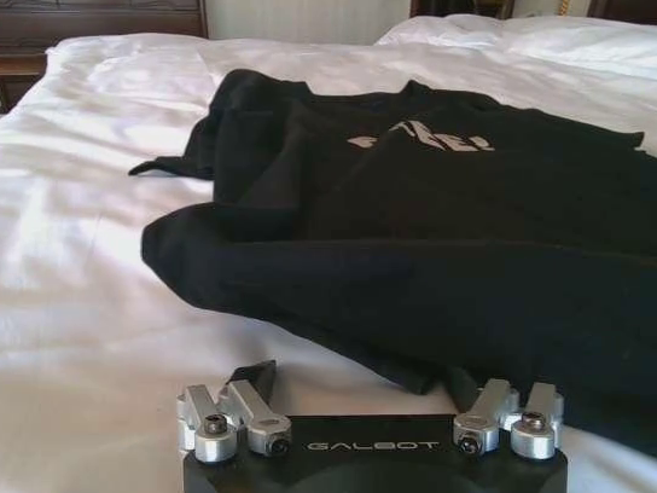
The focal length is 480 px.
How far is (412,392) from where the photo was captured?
0.192 m

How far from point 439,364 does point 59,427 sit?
14.9 centimetres

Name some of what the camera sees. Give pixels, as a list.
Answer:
- black hem (344, 295)

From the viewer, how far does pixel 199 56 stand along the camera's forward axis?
3.348 feet

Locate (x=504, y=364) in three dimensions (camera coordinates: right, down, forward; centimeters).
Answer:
(7.0, 4.7, 18.6)

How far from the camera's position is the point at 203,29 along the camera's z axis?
278.6 centimetres

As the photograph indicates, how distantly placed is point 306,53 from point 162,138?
70.3cm

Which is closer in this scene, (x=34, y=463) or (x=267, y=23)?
(x=34, y=463)

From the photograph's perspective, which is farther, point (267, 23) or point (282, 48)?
point (267, 23)

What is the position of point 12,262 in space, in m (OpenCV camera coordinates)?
(-0.177, 0.009, 0.266)

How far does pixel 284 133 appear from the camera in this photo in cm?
41.1

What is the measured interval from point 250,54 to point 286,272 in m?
1.006

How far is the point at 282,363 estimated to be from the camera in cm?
20.4

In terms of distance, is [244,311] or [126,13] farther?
[126,13]

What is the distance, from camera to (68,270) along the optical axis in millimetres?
265

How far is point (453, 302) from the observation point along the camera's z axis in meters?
0.191

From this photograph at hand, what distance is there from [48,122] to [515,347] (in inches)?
22.29

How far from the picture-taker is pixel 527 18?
1.593m
